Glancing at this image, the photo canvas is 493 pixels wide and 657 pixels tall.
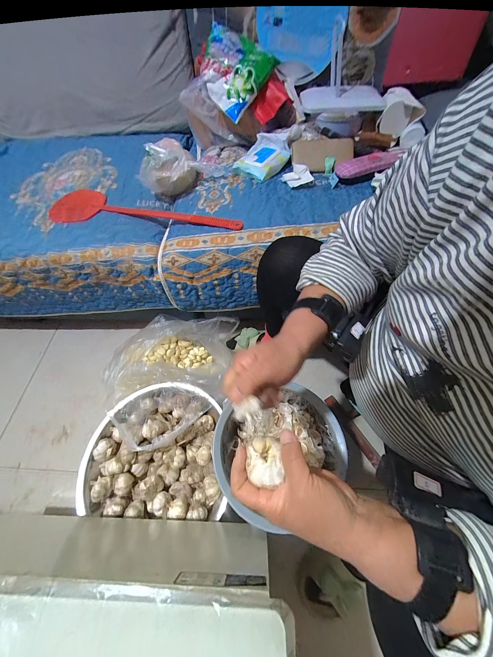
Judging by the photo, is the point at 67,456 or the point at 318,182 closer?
the point at 318,182

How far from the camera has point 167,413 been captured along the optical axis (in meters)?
0.647

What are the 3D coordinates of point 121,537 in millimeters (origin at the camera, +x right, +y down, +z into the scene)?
(-260, 435, 469)

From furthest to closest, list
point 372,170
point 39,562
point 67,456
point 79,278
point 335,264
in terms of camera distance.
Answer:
point 67,456 → point 79,278 → point 372,170 → point 39,562 → point 335,264

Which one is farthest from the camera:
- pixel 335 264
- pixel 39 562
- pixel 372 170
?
pixel 372 170

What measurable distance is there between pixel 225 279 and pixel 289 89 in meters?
0.496

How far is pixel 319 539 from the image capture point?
0.617 ft

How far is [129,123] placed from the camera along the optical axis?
660 mm

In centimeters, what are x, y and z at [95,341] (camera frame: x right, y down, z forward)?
(-57.1, 4.9, 85.0)

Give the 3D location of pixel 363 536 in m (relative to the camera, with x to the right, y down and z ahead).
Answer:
(0.095, 0.170, 0.184)

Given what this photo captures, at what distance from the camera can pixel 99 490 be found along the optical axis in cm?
52.2

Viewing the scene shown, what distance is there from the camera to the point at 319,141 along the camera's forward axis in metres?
0.564

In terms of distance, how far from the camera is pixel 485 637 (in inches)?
5.82

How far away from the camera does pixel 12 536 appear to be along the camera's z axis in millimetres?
399

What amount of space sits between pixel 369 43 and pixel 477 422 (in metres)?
0.854

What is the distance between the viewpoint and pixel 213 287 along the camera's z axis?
58.3 cm

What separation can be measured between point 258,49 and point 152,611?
0.925 meters

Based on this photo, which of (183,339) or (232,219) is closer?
(232,219)

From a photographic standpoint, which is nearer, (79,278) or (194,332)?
(79,278)

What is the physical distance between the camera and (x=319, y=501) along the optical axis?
190 millimetres

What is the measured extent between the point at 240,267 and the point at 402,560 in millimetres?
509

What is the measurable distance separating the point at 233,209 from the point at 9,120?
80.6 centimetres

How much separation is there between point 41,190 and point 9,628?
0.827 metres
